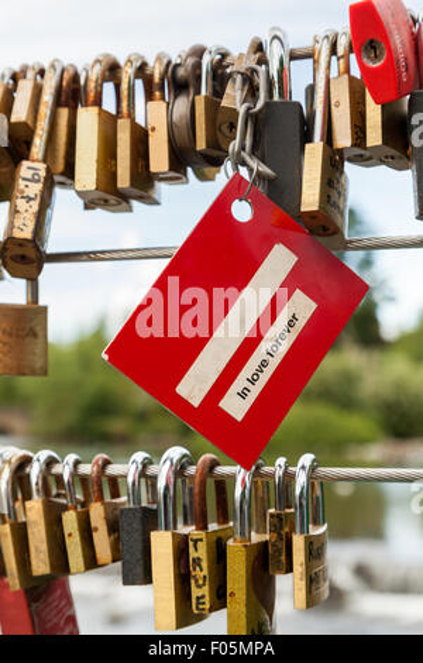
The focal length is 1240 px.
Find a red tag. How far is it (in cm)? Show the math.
Location: (237, 322)
Edges: (184, 418), (293, 220)
Apparent size = √((293 − 184)² + (418 − 220)²) = 226 px
True size ≈ 8.0 cm
Depth = focal length × true size / apparent size = 1240 × 8.0 / 226 = 43.9 cm
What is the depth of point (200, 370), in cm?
43.7
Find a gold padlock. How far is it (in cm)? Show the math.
Location: (172, 546)
Edges: (172, 447), (172, 629)
Apparent size = 629 − 447 = 182 px
True size ≈ 7.0 cm
Depth = focal length × true size / apparent size = 1240 × 7.0 / 182 = 47.7 cm
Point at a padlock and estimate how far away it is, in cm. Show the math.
Location: (323, 161)
Edges: (323, 34), (325, 236)
Apparent size = √((325 − 323)² + (236 − 34)²) = 202 px
True size ≈ 7.4 cm
Depth = focal length × true size / apparent size = 1240 × 7.4 / 202 = 45.4 cm
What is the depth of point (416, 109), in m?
0.45
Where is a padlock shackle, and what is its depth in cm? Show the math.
Location: (323, 86)
Edges: (317, 141), (327, 30)
Apparent size = √((327 − 317)² + (141 − 30)²) = 111 px
True size ≈ 4.2 cm
Depth = focal length × true size / apparent size = 1240 × 4.2 / 111 = 46.9 cm
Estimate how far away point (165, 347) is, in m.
0.43
